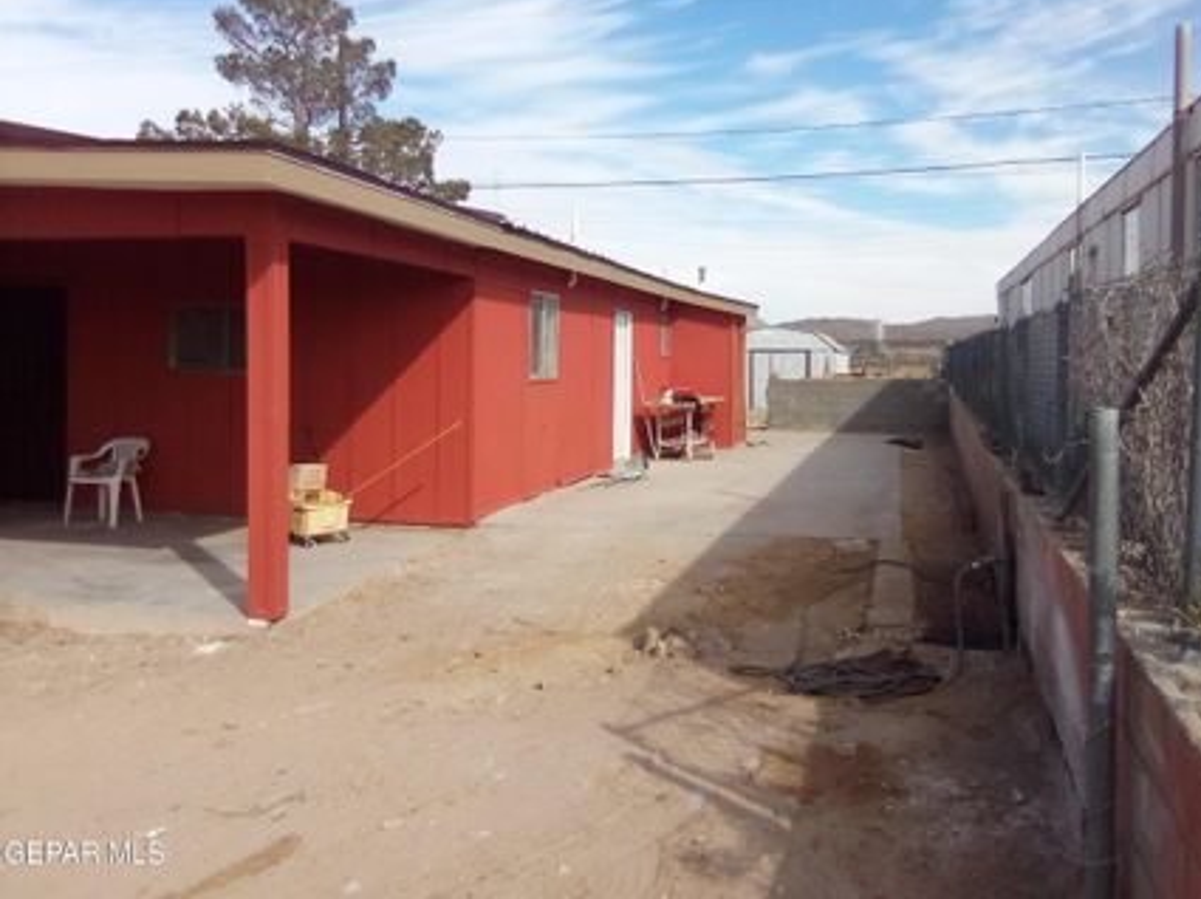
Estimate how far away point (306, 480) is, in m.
9.922
